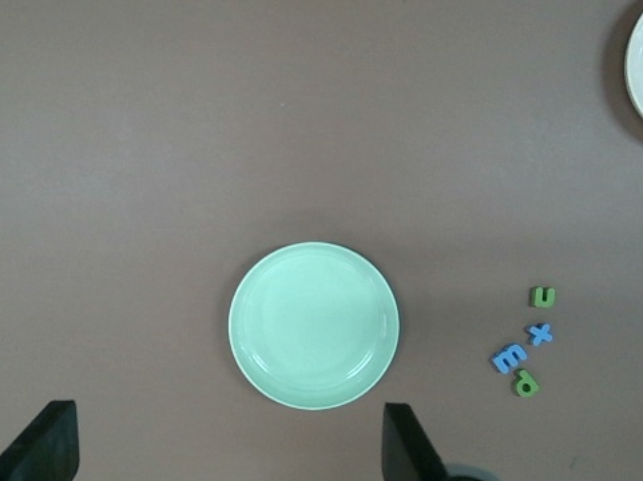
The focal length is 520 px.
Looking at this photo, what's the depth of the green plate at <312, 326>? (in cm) 62.9
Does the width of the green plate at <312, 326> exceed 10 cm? yes
